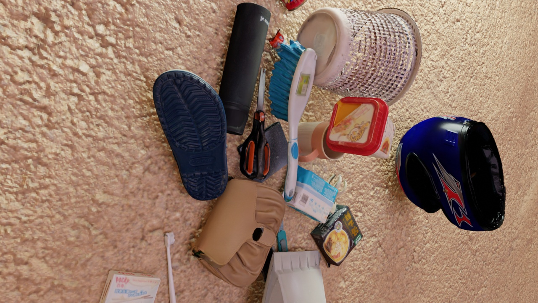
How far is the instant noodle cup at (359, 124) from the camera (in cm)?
78.9
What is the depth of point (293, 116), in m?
0.75
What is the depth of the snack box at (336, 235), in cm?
97.0
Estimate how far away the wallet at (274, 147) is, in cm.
82.5
